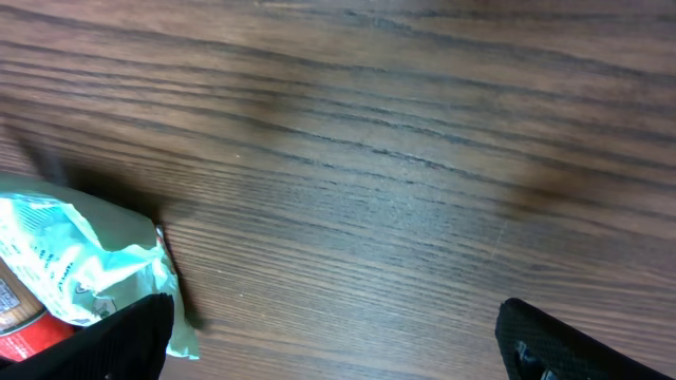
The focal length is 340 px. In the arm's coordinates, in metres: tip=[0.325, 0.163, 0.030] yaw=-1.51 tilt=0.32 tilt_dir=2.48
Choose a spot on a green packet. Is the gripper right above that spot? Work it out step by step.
Green packet: at (82, 249)
Going straight down, the gripper lands at: (356, 224)
Error right in the image ≈ -0.091 m
Error up in the image ≈ -0.003 m
Image right, in the arm's axes = (cos(yaw), sin(yaw)) = (cos(-1.51), sin(-1.51)) = (0.061, -0.998)
Image up, in the arm's axes = (-sin(yaw), cos(yaw)) = (0.998, 0.061)
Move = error right × image right + error up × image up = -0.091 × (0.061, -0.998) + (-0.003) × (0.998, 0.061) = (-0.009, 0.091) m
Target = tip + move = (0.325, 0.163) + (-0.009, 0.091) = (0.316, 0.254) m
Distance to move = √((-0.009)² + 0.091²) = 0.091 m
Lined up (within 0.02 m)? 0.091 ≥ 0.02, so no
